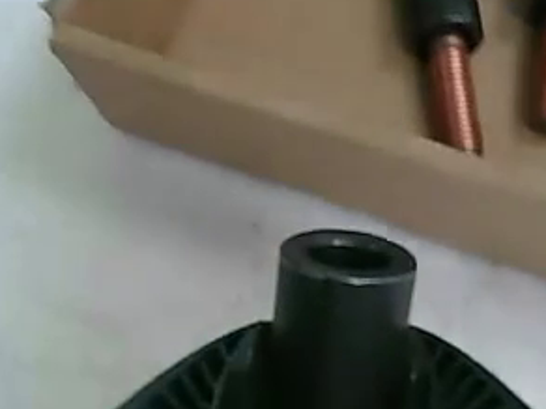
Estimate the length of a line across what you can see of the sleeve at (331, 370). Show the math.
True span ≈ 2.1 cm
Edge pixels: (266, 361), (409, 382)
Span in the image = √((409 − 266)² + (382 − 361)²) = 145 px
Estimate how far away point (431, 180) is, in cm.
16.6
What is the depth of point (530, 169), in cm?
19.9
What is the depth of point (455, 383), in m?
0.111
